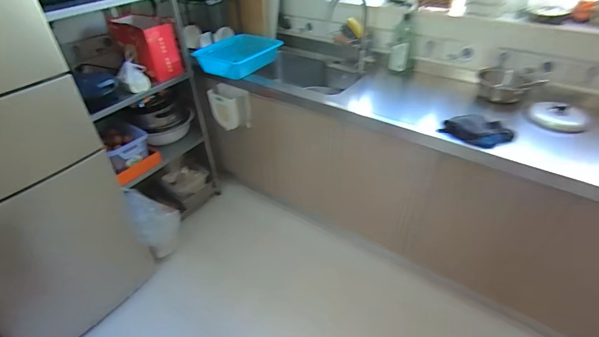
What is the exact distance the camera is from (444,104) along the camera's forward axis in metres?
1.657

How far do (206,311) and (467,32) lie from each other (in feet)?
5.628

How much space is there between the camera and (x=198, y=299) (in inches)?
62.49

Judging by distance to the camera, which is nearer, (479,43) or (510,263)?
(479,43)

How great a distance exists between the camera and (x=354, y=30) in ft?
5.097

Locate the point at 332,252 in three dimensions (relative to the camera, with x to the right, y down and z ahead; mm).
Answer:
(192, 486, 1920)

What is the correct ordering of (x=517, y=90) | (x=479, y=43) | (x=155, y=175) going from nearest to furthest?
(x=517, y=90) → (x=479, y=43) → (x=155, y=175)

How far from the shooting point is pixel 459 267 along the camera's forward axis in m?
1.721

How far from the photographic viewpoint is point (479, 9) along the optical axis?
134.9cm

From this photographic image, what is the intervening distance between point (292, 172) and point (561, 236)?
137.7 cm

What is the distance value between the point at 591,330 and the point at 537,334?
19.5cm

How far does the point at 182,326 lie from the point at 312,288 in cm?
70.5

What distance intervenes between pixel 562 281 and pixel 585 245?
0.615 ft

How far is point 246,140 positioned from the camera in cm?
194.6

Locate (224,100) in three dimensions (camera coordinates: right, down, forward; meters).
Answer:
(-0.359, -0.328, 1.582)

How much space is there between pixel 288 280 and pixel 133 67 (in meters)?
1.313

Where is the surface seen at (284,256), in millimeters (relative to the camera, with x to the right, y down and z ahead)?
(-87, 497, 1866)

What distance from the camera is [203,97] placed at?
1714 millimetres

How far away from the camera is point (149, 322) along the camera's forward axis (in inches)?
56.19

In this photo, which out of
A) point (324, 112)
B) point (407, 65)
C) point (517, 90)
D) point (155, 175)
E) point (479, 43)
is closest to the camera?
point (517, 90)

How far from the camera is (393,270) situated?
1.871 meters

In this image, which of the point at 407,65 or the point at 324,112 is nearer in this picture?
the point at 407,65

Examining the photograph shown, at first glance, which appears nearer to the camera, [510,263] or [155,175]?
[510,263]
